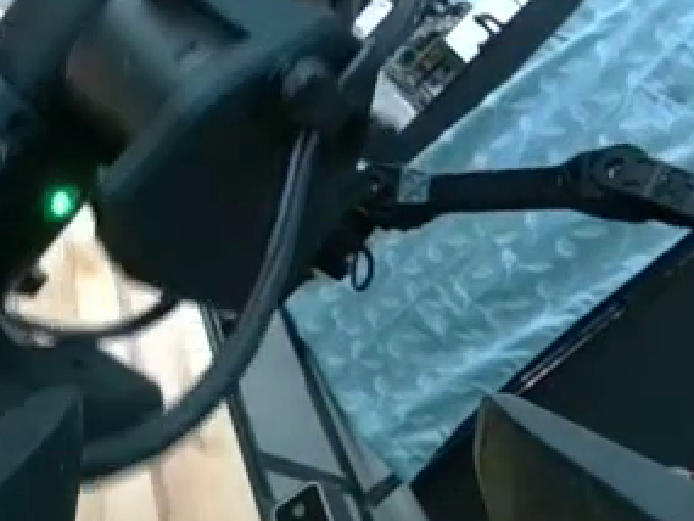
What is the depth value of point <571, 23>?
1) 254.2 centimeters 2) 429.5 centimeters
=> 1
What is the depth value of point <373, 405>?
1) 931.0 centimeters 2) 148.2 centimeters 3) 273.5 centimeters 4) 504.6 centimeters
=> 3
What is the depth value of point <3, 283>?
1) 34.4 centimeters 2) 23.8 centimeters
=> 2
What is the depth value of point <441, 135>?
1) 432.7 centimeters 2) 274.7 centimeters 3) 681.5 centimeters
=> 2
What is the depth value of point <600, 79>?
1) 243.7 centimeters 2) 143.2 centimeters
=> 1
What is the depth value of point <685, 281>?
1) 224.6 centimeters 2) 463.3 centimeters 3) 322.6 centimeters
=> 1
